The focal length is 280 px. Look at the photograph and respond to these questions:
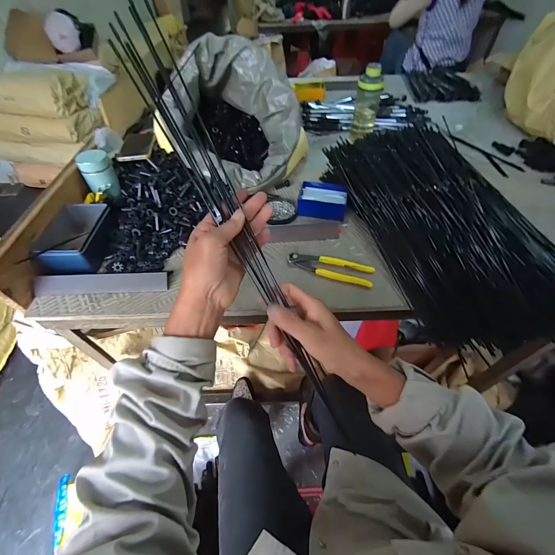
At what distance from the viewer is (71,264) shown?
1.722ft

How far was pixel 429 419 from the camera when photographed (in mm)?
290

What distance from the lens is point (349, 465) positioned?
1.677ft

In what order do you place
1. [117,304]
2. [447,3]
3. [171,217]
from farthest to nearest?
[447,3], [171,217], [117,304]

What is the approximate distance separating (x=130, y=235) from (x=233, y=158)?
1.166ft

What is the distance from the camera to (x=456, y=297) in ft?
1.514

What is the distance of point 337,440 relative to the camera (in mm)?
604

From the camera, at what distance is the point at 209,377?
10.87 inches

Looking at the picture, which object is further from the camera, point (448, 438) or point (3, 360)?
point (3, 360)

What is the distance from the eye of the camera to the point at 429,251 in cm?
51.6

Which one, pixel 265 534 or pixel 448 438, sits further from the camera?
pixel 265 534

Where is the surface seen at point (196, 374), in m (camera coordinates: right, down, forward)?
(-0.075, 0.090, 0.258)

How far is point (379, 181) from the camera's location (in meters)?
0.626

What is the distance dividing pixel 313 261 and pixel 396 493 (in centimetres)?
41.4

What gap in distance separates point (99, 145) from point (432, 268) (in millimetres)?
812

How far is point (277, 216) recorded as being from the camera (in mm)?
654

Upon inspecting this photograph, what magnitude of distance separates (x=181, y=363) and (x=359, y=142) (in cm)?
68.4

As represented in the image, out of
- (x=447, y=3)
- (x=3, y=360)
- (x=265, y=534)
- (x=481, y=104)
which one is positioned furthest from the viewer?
(x=447, y=3)

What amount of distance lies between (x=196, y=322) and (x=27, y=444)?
1429mm

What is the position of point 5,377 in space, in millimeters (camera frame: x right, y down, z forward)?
(-1272, 468, 1301)

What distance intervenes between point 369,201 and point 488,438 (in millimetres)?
462

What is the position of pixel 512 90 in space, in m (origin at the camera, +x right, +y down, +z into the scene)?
(0.873, -0.697, 1.034)
